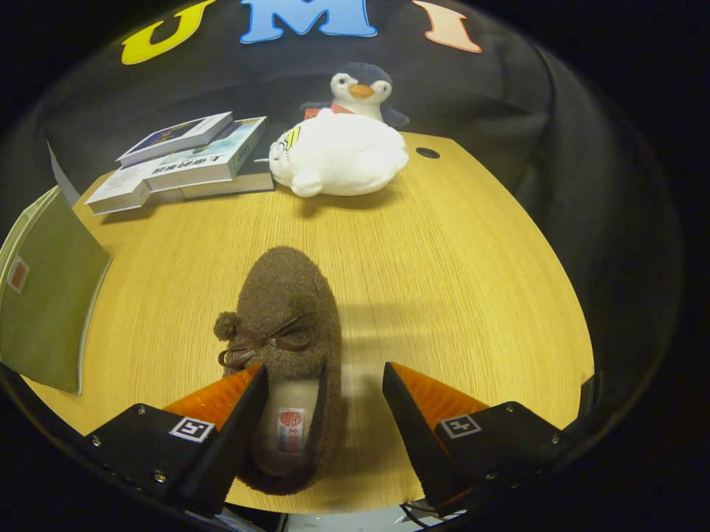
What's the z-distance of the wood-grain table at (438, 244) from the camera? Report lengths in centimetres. 29.0 cm
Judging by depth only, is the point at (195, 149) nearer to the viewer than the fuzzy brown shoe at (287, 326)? no
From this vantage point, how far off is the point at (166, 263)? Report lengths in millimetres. 247 mm
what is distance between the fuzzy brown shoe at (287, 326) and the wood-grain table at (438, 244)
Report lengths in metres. 0.220 m
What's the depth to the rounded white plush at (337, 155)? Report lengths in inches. 10.6 in
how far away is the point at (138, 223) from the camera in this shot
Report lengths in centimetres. 28.6 cm
